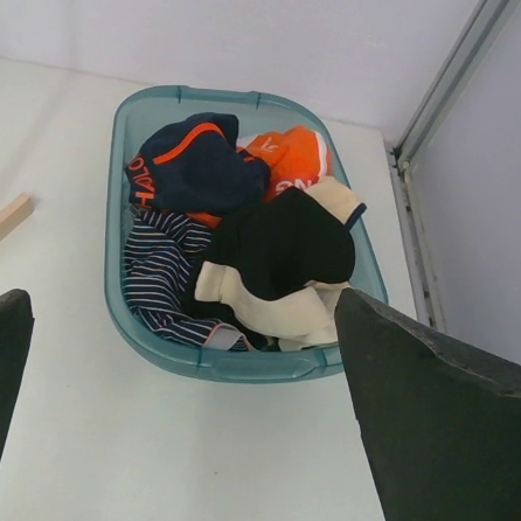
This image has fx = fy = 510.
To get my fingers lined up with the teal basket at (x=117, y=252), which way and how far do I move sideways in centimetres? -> 6.1 centimetres to the left
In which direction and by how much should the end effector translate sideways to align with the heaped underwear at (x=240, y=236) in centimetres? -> 4.5 centimetres to the right
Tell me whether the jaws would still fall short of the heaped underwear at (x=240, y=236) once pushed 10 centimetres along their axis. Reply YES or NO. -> YES
